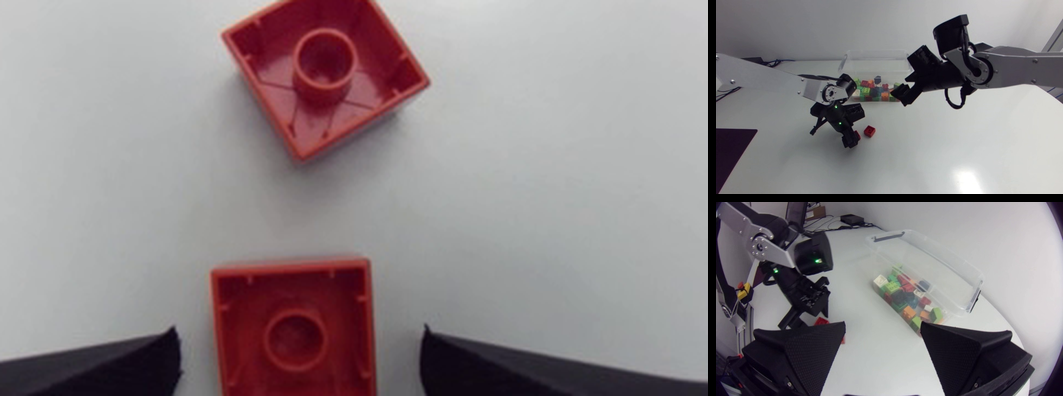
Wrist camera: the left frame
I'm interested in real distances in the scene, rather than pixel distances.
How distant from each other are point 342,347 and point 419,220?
0.122ft

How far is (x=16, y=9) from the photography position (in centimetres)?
11.1

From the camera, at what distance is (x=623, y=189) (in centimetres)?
12.9

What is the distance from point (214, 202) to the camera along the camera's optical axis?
0.381 ft

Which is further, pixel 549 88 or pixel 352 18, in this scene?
pixel 549 88

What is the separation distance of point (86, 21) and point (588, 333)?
16.2cm

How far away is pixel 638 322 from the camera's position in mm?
128

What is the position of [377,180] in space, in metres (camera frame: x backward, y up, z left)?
(-0.121, 0.004, -0.006)

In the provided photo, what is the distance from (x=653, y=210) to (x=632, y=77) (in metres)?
0.04

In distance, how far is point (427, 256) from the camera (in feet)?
0.40

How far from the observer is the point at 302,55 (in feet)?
0.33

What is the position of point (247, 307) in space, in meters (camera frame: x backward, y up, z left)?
(-0.100, -0.023, 0.022)

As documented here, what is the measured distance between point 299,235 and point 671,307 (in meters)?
0.12

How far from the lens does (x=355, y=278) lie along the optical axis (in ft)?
0.33

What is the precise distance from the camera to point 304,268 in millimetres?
96

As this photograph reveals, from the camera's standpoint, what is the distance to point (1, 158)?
0.360 feet

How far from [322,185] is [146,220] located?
1.74 inches

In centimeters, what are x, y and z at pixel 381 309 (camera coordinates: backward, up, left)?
(-12.0, -2.7, -0.7)

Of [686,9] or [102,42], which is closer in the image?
[102,42]

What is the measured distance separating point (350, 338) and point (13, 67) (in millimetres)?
114
